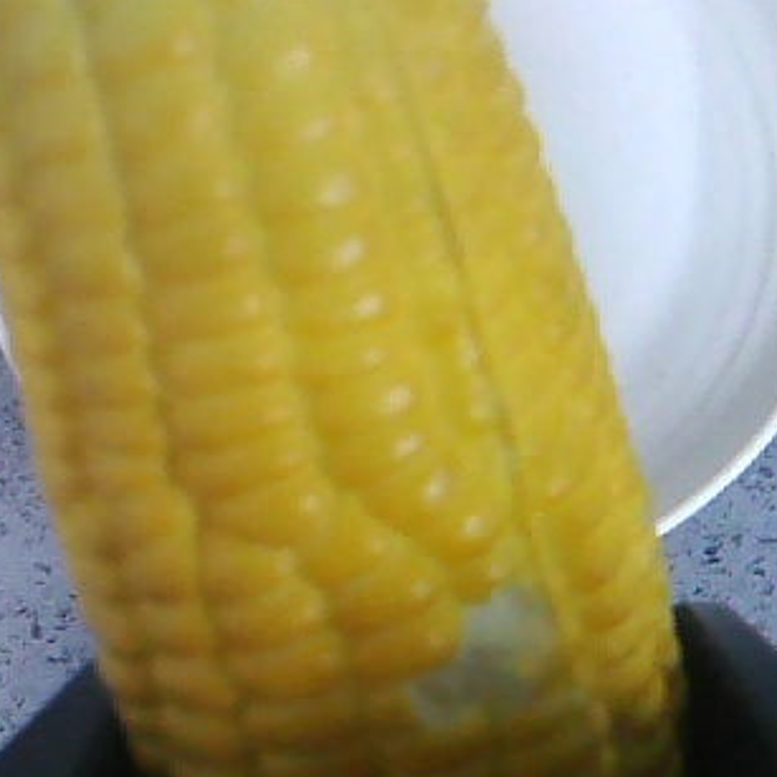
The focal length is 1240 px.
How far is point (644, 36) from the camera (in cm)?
29.7
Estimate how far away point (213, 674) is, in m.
0.09
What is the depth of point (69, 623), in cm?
28.0
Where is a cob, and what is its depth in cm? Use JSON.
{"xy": [345, 492], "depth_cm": 8.4}
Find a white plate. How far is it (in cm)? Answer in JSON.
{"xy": [661, 16], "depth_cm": 29.7}
